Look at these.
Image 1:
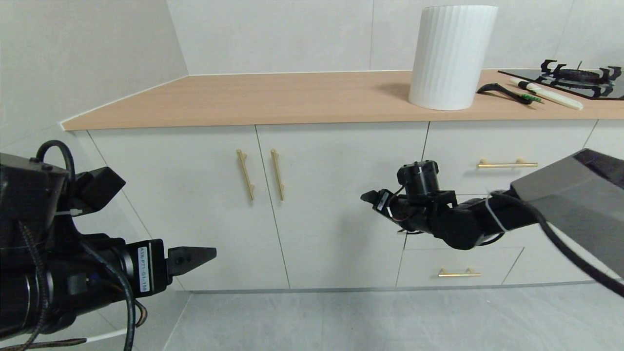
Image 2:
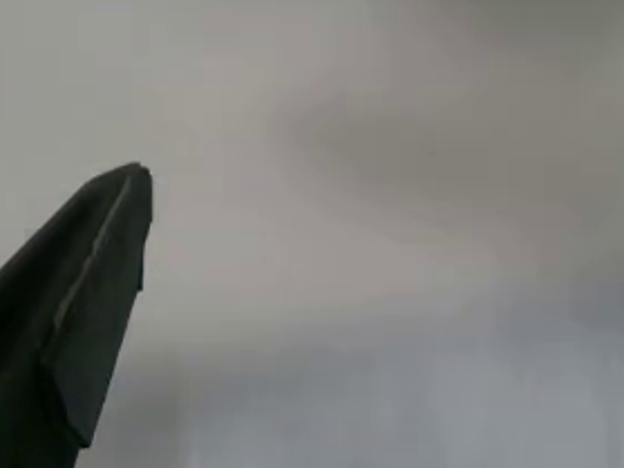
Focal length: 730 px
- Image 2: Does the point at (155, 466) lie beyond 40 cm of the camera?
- Yes.
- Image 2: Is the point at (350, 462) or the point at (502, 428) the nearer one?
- The point at (502, 428) is in front.
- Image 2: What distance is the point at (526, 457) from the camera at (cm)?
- That's 67.1 cm.
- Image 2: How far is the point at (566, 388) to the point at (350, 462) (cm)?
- It comes to 26.4 cm.
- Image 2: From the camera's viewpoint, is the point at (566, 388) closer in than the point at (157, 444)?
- Yes.
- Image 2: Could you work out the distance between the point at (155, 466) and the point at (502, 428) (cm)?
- It's about 42.8 cm.
